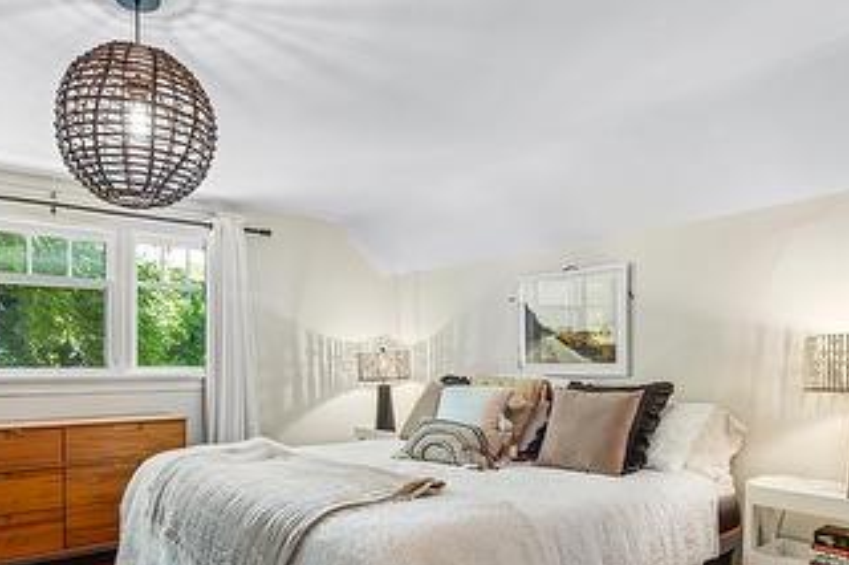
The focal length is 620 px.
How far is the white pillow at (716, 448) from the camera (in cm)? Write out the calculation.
Endpoints: (726, 408), (704, 475)
True size: about 31.1 cm
Size in pixels = sqrt((726 - 704)^2 + (475 - 408)^2) = 71 px
Distance = focal length * true size / size in pixels = 620 * 31.1 / 71 = 271.6 cm
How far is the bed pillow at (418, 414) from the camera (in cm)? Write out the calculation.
Endpoints: (438, 381), (404, 440)
True size: about 38.2 cm
Size in pixels = sqrt((438 - 404)^2 + (440 - 381)^2) = 68 px
Distance = focal length * true size / size in pixels = 620 * 38.2 / 68 = 348.3 cm
